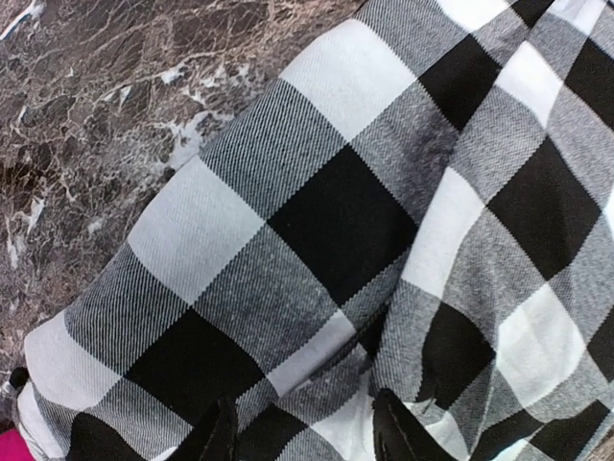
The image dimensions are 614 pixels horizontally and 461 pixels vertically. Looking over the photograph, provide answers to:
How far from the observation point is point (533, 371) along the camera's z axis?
103 mm

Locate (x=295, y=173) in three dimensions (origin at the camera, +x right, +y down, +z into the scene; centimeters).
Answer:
(-0.1, -1.9, 10.5)

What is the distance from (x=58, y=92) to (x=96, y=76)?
2.5cm

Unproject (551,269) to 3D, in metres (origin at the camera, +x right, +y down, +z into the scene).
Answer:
(0.097, 0.014, 0.100)

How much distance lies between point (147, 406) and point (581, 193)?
7.46 inches

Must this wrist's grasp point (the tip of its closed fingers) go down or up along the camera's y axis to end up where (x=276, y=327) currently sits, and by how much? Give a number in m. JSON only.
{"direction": "up", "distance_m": 0.022}

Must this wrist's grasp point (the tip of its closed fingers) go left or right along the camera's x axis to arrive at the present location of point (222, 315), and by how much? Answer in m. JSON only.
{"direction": "left", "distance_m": 0.028}

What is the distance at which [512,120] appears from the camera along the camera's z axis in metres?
0.10

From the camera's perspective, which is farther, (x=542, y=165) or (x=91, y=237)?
(x=91, y=237)

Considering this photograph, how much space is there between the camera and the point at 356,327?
4.35 inches

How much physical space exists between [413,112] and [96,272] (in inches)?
5.75

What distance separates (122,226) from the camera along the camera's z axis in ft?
0.41

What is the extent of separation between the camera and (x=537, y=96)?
97 millimetres

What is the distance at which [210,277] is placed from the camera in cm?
10.4

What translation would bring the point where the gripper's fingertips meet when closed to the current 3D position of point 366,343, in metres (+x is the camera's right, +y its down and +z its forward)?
(0.021, -0.014, 0.019)

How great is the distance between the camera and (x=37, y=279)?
0.13m

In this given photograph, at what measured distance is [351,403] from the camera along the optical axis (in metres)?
0.11

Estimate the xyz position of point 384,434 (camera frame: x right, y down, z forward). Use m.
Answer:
(0.024, 0.057, 0.078)

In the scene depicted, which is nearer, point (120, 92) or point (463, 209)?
point (463, 209)

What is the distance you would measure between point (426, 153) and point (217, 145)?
0.235 ft

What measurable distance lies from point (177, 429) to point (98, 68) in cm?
16.2

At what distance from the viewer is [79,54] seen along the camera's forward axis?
0.12m

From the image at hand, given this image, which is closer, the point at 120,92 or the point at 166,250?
the point at 166,250

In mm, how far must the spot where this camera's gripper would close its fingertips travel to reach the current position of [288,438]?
34

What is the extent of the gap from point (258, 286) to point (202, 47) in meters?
0.10
